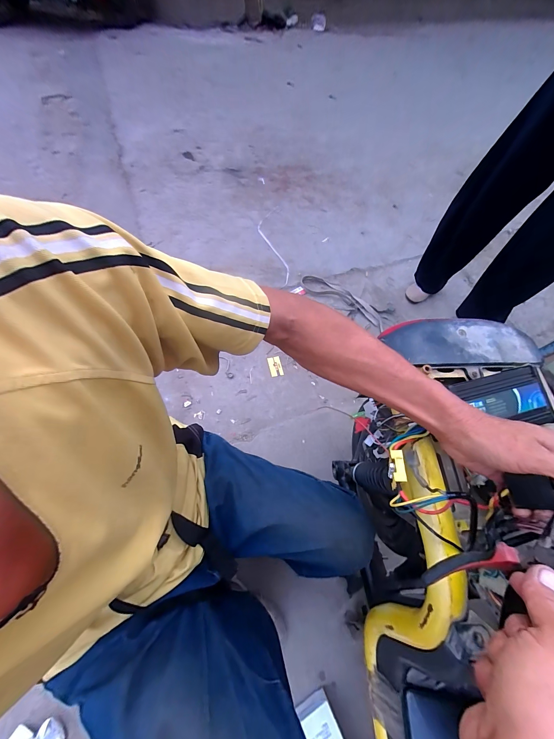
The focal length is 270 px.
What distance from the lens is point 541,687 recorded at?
0.138 m

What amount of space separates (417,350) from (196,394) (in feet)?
2.599

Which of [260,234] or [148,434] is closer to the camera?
[148,434]

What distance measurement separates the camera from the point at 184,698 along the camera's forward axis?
0.327 m

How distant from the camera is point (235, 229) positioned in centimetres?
136.0

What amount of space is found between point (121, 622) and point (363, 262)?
1.508m

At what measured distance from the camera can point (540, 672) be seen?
14.2 centimetres

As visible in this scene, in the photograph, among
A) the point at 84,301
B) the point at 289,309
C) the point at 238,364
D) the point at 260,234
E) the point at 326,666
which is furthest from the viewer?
the point at 260,234

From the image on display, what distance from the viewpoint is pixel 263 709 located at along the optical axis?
0.339 m

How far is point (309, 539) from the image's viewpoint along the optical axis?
477 millimetres

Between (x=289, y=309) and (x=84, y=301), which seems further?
(x=289, y=309)

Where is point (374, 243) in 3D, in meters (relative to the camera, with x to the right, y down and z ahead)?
(0.512, -0.661, 1.405)

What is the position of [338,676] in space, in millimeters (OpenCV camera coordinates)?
(150, 751, 670)

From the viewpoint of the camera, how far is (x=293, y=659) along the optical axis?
67.4cm

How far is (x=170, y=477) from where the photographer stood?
0.383 m

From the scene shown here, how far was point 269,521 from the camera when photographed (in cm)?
48.3

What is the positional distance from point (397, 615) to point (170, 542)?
37.4 centimetres

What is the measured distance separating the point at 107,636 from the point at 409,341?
622mm

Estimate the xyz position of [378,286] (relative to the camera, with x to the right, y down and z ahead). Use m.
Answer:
(0.500, -0.409, 1.324)

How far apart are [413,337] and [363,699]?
85.4 centimetres

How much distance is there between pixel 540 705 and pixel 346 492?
0.429 metres

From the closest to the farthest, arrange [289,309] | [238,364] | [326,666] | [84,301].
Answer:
1. [84,301]
2. [289,309]
3. [326,666]
4. [238,364]
